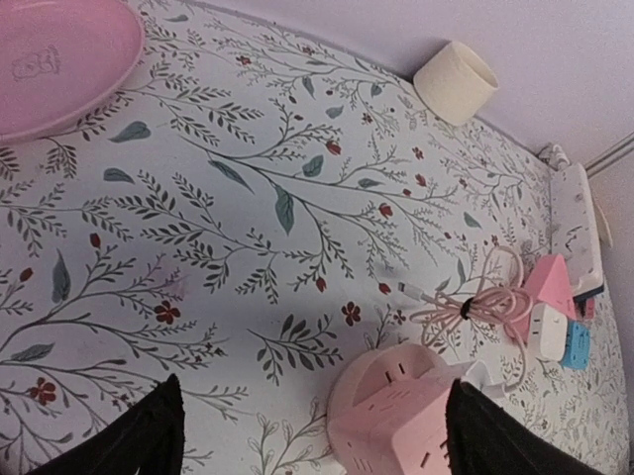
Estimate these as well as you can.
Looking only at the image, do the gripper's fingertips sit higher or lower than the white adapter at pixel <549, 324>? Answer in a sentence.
The gripper's fingertips are lower in the image.
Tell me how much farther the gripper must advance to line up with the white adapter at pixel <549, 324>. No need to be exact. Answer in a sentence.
Along the gripper's pointing direction, the white adapter at pixel <549, 324> lies ahead of the fingertips by 15 centimeters.
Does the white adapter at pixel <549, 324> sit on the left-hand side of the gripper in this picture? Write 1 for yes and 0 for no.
0
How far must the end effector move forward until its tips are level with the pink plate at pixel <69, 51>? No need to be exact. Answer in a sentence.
Projected onto the approach axis, the distance from the fingertips to the pink plate at pixel <69, 51> comes to 19 centimeters.
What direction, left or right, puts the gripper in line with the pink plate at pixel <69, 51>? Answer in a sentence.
Relative to the end effector, the pink plate at pixel <69, 51> falls on the left.
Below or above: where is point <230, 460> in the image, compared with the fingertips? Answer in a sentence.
Point <230, 460> appears below the fingertips in the image.
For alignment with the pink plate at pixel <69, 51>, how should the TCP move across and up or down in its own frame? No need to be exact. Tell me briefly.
Move 21 centimeters left and 14 centimeters up.
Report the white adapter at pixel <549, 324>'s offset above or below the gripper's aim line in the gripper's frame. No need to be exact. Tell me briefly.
Move 12 centimeters down.
